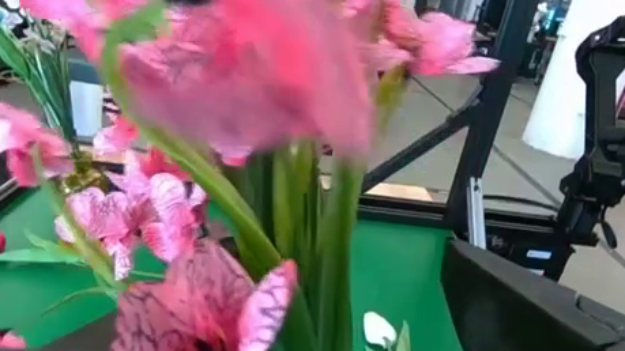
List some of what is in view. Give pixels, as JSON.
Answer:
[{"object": "pink blossoms", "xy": [234, 55]}]

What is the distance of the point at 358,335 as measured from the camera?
0.515 m

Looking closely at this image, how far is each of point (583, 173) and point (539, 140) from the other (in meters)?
3.877

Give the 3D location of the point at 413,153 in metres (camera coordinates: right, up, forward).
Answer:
(0.168, 0.037, 0.740)

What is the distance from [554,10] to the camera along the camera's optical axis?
470.7 cm

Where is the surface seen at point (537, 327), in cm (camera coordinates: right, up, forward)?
(3.6, -2.4, 7.0)

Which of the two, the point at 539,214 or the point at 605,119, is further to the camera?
the point at 539,214

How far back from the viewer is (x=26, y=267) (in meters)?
0.529

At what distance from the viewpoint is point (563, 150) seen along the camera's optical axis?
4.113m

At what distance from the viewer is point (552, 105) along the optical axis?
4.064 metres

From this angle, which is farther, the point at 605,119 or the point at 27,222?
the point at 605,119

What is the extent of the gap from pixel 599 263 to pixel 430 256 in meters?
2.333

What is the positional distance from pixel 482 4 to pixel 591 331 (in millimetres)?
5155

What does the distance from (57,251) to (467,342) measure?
56.6 cm

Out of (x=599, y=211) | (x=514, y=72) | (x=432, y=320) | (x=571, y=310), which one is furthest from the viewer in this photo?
(x=599, y=211)

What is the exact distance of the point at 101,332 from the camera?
0.062 m

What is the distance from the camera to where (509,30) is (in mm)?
661

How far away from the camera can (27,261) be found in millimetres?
536
